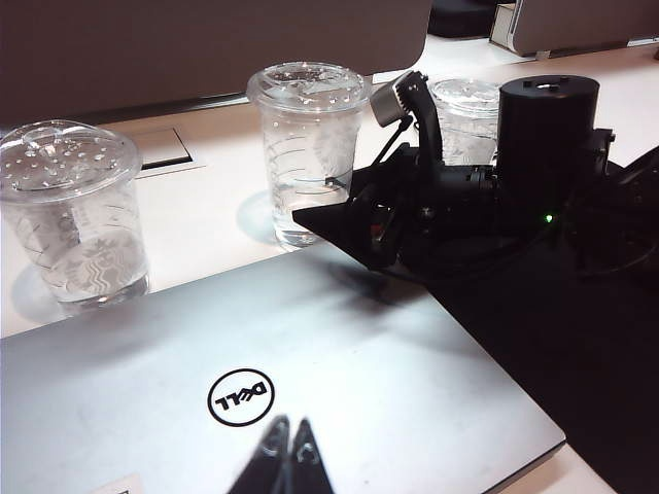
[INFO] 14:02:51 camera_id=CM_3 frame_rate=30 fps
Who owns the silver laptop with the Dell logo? The photo can't tell me that.
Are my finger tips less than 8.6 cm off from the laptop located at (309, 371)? no
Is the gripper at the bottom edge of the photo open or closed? The gripper looks closed, with its two fingers together.
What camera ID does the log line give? The log line gives the camera ID as CM_3.
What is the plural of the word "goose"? Geese.
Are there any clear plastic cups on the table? Yes, there are.
